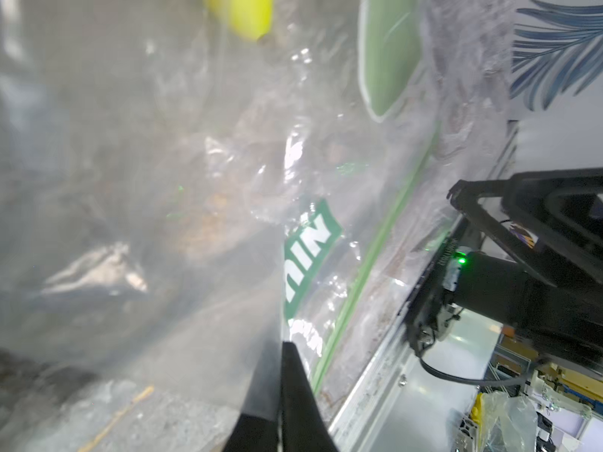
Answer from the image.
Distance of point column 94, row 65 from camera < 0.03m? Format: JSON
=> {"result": false}
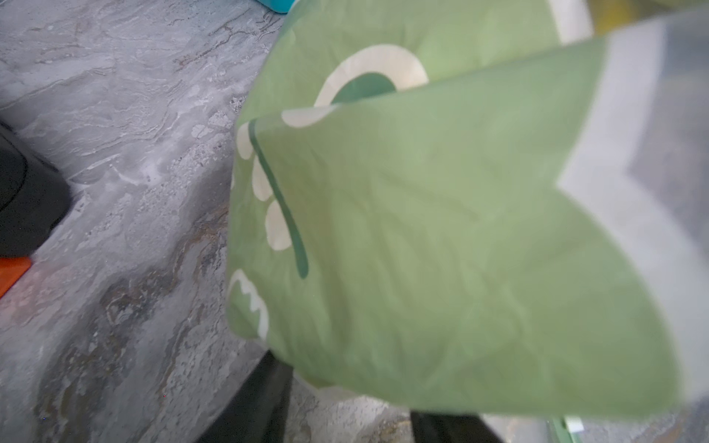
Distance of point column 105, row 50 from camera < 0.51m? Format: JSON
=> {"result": true}
